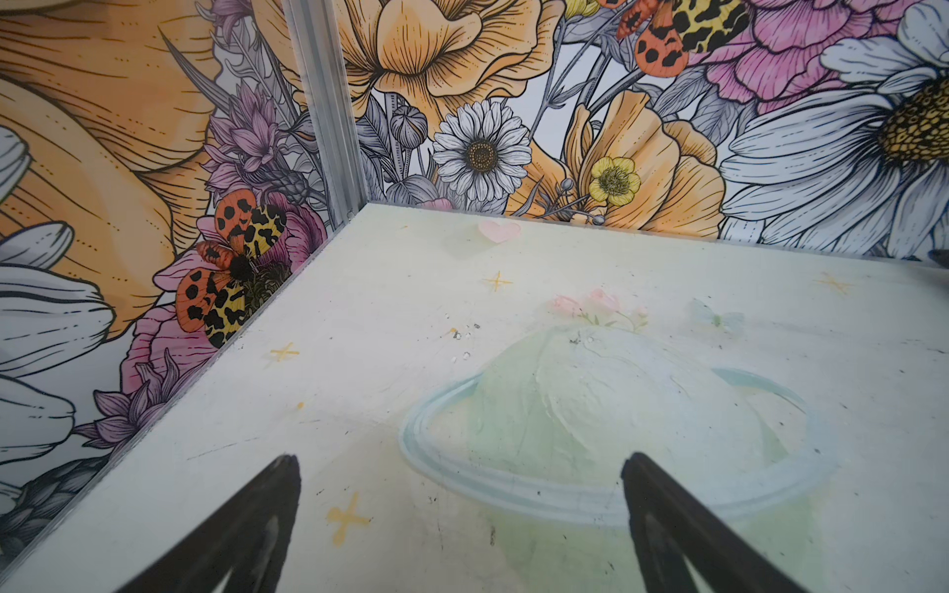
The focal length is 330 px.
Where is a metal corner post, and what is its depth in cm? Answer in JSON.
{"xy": [321, 83], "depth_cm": 40.3}
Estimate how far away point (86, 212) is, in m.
0.22
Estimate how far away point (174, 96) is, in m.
0.26
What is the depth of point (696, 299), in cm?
31.0
